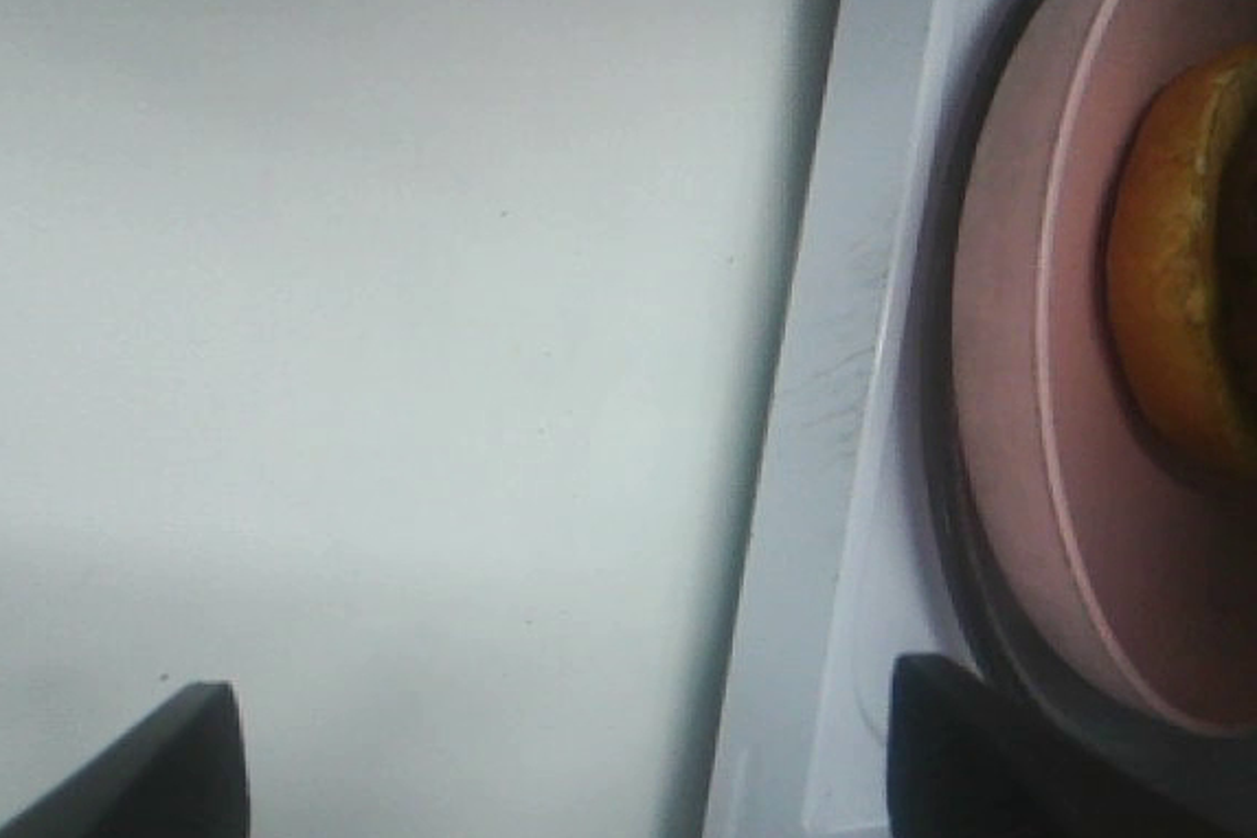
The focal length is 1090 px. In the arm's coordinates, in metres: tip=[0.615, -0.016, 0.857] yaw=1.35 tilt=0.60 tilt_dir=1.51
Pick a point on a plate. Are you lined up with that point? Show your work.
Plate: pixel (1016, 411)
Going straight down, the gripper lands at: (223, 494)
Offset right in the picture ≈ 0.140 m
Offset up in the picture ≈ 0.012 m
Picture right, in the arm's axes = (cos(yaw), sin(yaw)) = (cos(1.35), sin(1.35)) = (0.219, 0.976)
Picture up, in the arm's axes = (-sin(yaw), cos(yaw)) = (-0.976, 0.219)
Move = offset right × picture right + offset up × picture up = 0.140 × (0.219, 0.976) + 0.012 × (-0.976, 0.219) = (0.019, 0.139) m
Goal = tip + move = (0.615, -0.016) + (0.019, 0.139) = (0.634, 0.123) m
Distance to move = √(0.019² + 0.139²) = 0.140 m
Lined up (within 0.02 m)? 0.140 ≥ 0.02, so no
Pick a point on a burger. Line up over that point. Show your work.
Burger: pixel (1196, 257)
Going straight down, the gripper lands at: (223, 494)
Offset right in the picture ≈ 0.205 m
Offset up in the picture ≈ 0.039 m
Picture right, in the arm's axes = (cos(yaw), sin(yaw)) = (cos(1.35), sin(1.35)) = (0.219, 0.976)
Picture up, in the arm's axes = (-sin(yaw), cos(yaw)) = (-0.976, 0.219)
Move = offset right × picture right + offset up × picture up = 0.205 × (0.219, 0.976) + 0.039 × (-0.976, 0.219) = (0.007, 0.209) m
Goal = tip + move = (0.615, -0.016) + (0.007, 0.209) = (0.622, 0.193) m
Distance to move = √(0.007² + 0.209²) = 0.209 m
Already lined up (within 0.02 m)? 0.209 ≥ 0.02, so no
